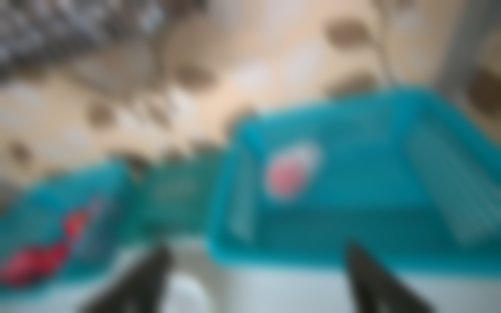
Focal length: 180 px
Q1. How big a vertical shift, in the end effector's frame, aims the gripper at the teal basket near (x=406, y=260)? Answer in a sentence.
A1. Measured in the wrist cam image, the teal basket near (x=406, y=260)'s vertical distance from the end effector's aim line is 7.0 centimeters down.

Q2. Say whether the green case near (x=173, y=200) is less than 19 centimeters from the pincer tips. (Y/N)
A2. N

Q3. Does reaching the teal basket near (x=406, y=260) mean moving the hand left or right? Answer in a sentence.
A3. Measured against the claw, the teal basket near (x=406, y=260) lies right.

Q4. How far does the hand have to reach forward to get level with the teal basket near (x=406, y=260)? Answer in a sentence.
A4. Ignoring sideways offset, the teal basket near (x=406, y=260) is ahead of the fingertips along the gripper's pointing direction by 4.4 centimeters.

